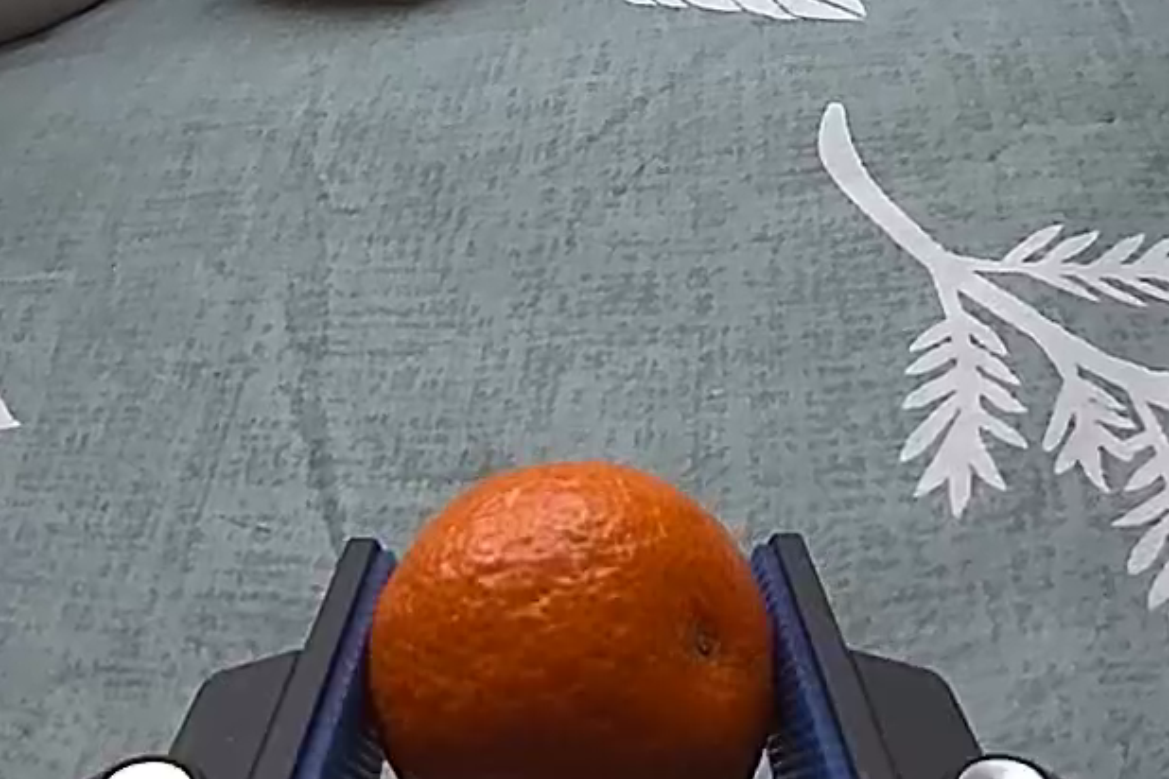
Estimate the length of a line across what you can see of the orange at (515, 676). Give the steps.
Physical span ~ 3.6 cm
Opposite edges: (366, 681), (776, 670)
Apparent span = sqrt((776 - 366)**2 + (681 - 670)**2) = 410 px
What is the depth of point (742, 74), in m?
0.273
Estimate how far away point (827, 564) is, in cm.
17.1
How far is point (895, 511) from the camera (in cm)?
17.5
